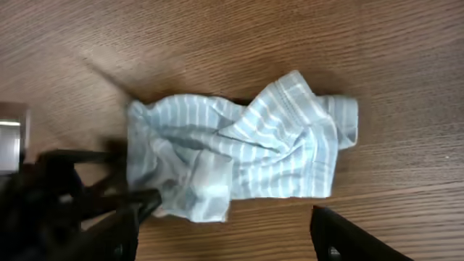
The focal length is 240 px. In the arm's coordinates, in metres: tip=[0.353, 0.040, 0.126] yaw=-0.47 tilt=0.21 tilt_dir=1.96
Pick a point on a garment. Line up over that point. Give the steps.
Garment: pixel (220, 151)
Going straight down, the gripper lands at: (252, 132)
Error right in the image ≈ -0.029 m
Error up in the image ≈ -0.023 m
Image right, in the arm's axes = (cos(yaw), sin(yaw)) = (cos(-0.47), sin(-0.47)) = (0.892, -0.453)
Image up, in the arm's axes = (-sin(yaw), cos(yaw)) = (0.453, 0.892)
Move = error right × image right + error up × image up = -0.029 × (0.892, -0.453) + (-0.023) × (0.453, 0.892) = (-0.036, -0.007) m
Target = tip + move = (0.353, 0.040) + (-0.036, -0.007) = (0.317, 0.033) m
Distance to move = √((-0.036)² + (-0.007)²) = 0.037 m
Already lined up (within 0.02 m)? 0.037 ≥ 0.02, so no
